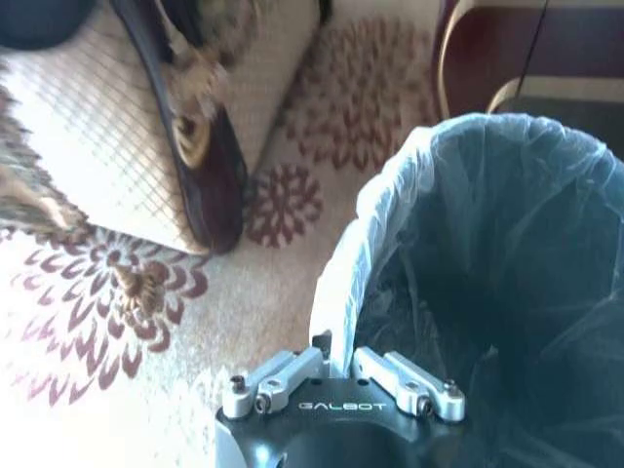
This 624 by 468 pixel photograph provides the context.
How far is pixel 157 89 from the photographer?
475 millimetres

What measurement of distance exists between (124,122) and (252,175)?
0.362m

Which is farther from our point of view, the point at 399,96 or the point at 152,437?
the point at 399,96

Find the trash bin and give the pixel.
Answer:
(487,272)

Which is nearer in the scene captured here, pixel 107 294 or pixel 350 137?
pixel 107 294

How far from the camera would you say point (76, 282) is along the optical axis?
764mm

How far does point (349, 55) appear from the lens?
1.026m

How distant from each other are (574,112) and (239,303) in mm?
628

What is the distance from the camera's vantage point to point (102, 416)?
1.973 ft

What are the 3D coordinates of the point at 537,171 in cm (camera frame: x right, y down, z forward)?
(15.3, -3.4, 21.9)

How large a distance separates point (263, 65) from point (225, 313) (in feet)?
1.438

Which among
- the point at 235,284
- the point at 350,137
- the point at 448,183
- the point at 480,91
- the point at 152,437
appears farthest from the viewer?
the point at 350,137

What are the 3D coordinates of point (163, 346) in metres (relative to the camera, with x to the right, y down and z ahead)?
(-0.323, 0.173, 0.653)

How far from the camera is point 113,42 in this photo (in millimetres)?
437

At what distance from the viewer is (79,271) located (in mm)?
779

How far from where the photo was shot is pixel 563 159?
211mm

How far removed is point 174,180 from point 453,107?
19.12 inches

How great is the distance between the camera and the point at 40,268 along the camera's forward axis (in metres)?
0.798
